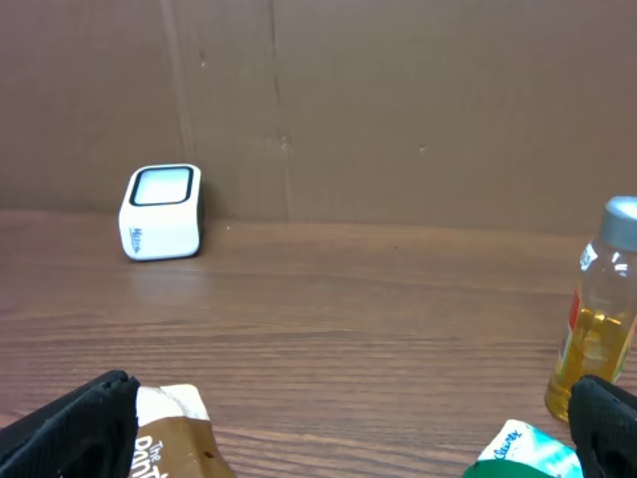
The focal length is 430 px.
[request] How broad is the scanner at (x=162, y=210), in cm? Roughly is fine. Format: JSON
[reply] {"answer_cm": 9}
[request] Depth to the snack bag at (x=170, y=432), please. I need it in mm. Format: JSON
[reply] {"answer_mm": 277}
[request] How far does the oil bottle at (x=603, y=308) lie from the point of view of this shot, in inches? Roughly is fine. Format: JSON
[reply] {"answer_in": 11}
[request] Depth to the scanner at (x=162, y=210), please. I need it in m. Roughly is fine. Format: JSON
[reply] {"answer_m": 0.51}
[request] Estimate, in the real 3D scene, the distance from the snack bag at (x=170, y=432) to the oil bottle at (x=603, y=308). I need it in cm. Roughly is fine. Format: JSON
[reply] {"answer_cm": 29}
